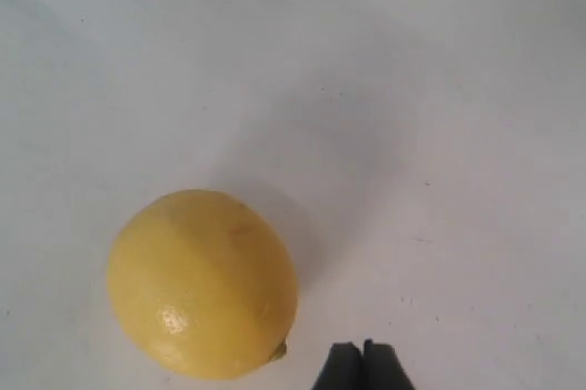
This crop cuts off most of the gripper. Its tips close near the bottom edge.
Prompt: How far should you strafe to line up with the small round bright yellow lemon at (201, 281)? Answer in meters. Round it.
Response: Roughly 0.05 m to the left for the small round bright yellow lemon at (201, 281).

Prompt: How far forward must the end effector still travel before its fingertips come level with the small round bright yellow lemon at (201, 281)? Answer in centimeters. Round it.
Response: Estimated 5 cm.

